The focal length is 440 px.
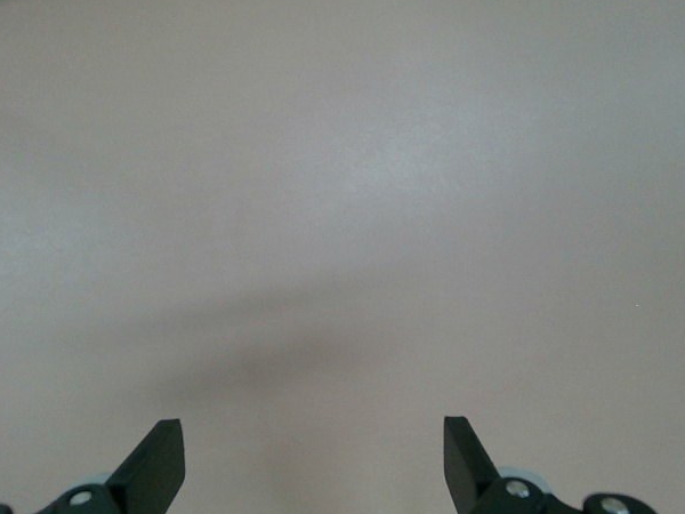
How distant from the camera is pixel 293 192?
61.5 centimetres

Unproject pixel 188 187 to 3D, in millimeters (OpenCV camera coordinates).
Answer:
(-214, -96, 616)

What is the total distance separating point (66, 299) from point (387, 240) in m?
0.469

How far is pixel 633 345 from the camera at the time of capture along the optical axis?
2.066 ft

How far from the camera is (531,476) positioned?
650mm

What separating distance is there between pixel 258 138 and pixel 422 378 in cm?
41.2

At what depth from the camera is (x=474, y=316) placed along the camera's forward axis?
2.062ft

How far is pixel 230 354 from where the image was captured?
638 mm

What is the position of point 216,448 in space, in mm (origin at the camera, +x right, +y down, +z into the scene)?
(-188, 286, 652)

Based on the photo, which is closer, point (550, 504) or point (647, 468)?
point (550, 504)

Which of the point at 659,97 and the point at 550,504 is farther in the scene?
the point at 659,97

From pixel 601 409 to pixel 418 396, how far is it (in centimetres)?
27.0

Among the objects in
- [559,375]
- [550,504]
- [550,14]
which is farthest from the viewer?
[559,375]

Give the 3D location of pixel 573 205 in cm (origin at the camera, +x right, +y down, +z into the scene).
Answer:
(32.1, -7.2, 61.2)

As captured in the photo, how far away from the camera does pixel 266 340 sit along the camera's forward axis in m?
0.636

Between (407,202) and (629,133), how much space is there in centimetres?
31.8

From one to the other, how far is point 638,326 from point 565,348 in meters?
0.109

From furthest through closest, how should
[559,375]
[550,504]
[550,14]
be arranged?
[559,375] → [550,14] → [550,504]

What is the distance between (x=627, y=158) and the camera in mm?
605

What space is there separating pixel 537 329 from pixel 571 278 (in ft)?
0.286

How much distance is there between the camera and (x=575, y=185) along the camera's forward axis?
609mm

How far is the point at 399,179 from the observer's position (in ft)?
2.007
